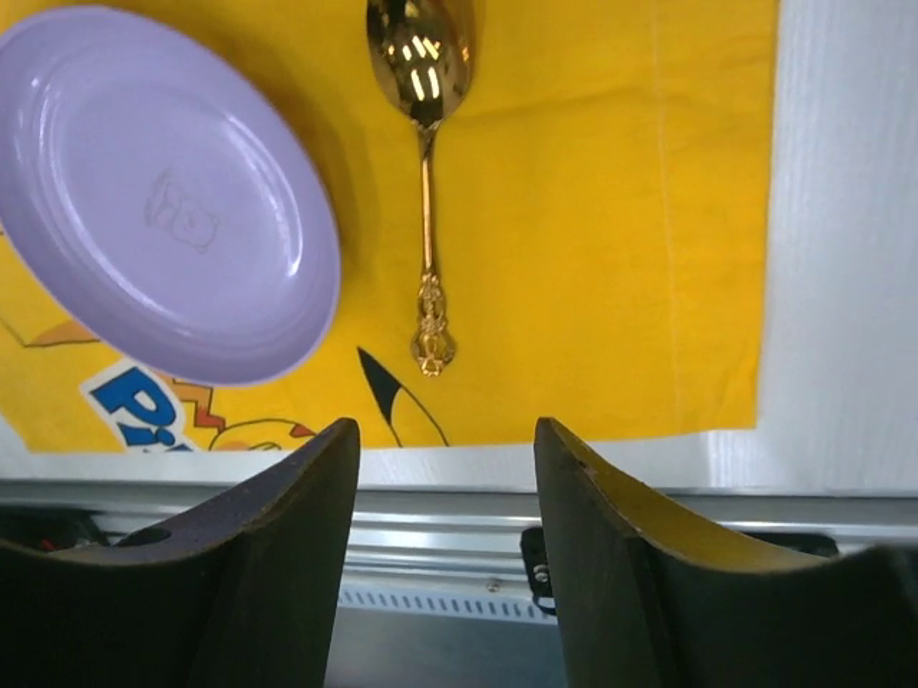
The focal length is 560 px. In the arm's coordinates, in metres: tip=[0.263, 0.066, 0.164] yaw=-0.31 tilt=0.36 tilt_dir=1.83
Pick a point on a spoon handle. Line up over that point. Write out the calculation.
Spoon handle: at (432, 344)
Going straight down, the gripper lands at: (510, 228)
Gap right in the image: about -0.041 m
Gap up in the image: about -0.073 m
Image right, in the arm's axes = (cos(yaw), sin(yaw)) = (cos(-0.31), sin(-0.31)) = (0.952, -0.305)
Image up, in the arm's axes = (-sin(yaw), cos(yaw)) = (0.305, 0.952)
Move = gap right * image right + gap up * image up = -0.041 * (0.952, -0.305) + (-0.073) * (0.305, 0.952) = (-0.061, -0.057) m
Goal = tip + move = (0.263, 0.066) + (-0.061, -0.057) = (0.202, 0.009) m
Distance to move = sqrt((-0.061)^2 + (-0.057)^2) = 0.083 m
Lined up already (within 0.02 m)? 0.083 >= 0.02, so no
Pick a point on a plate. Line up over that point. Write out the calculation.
Plate: at (164, 204)
Going straight down, the gripper lands at: (510, 228)
Gap right in the image: about -0.188 m
Gap up in the image: about -0.001 m
Image right, in the arm's axes = (cos(yaw), sin(yaw)) = (cos(-0.31), sin(-0.31)) = (0.952, -0.305)
Image up, in the arm's axes = (-sin(yaw), cos(yaw)) = (0.305, 0.952)
Move = gap right * image right + gap up * image up = -0.188 * (0.952, -0.305) + (-0.001) * (0.305, 0.952) = (-0.179, 0.056) m
Goal = tip + move = (0.263, 0.066) + (-0.179, 0.056) = (0.084, 0.122) m
Distance to move = sqrt((-0.179)^2 + 0.056^2) = 0.188 m
Lined up already (within 0.02 m)? 0.188 >= 0.02, so no
